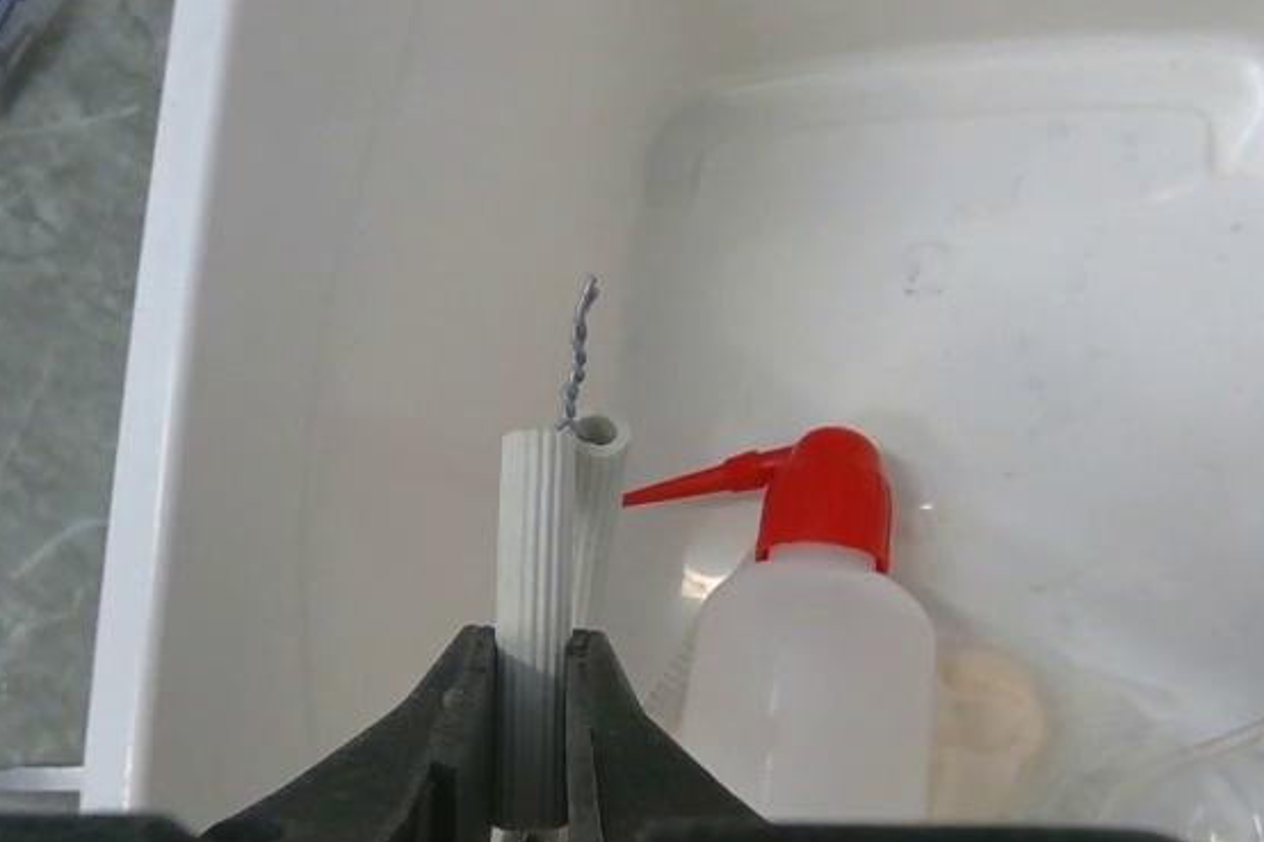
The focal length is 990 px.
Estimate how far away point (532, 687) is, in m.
0.132
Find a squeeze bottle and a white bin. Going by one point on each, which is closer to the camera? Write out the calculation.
Squeeze bottle: pixel (813, 662), depth ≈ 23.0 cm
White bin: pixel (1075, 229), depth ≈ 27.6 cm
Comparison: 23.0 < 27.6
Closer: squeeze bottle
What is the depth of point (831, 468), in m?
0.257
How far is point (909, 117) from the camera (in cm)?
29.5
